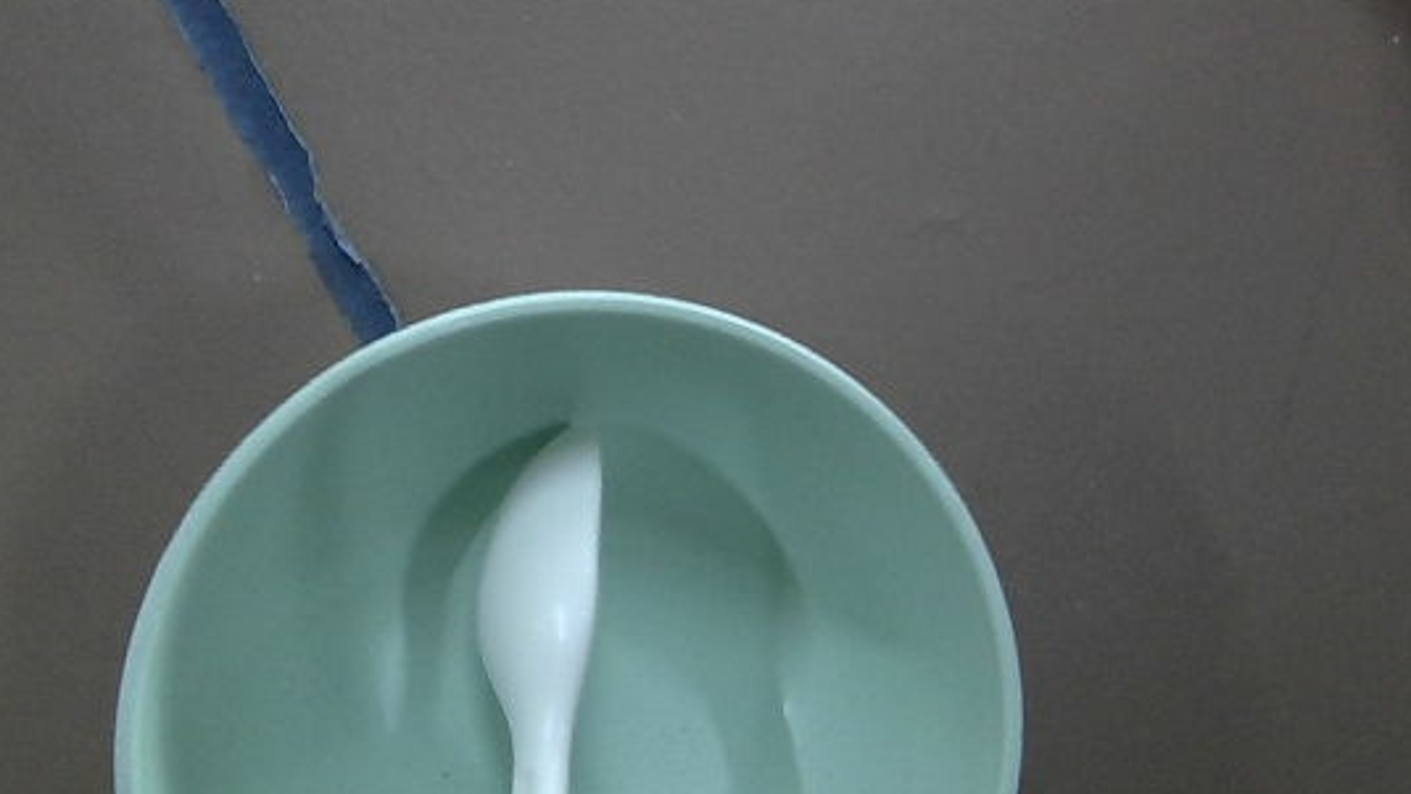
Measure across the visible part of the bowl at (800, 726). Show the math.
Real size ~ 13.4 cm
Edge pixels: (120, 706), (1019, 706)
Apparent size = 1019 - 120 = 899 px
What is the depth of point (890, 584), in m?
0.206
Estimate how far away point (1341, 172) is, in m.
0.255
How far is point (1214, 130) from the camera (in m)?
0.251
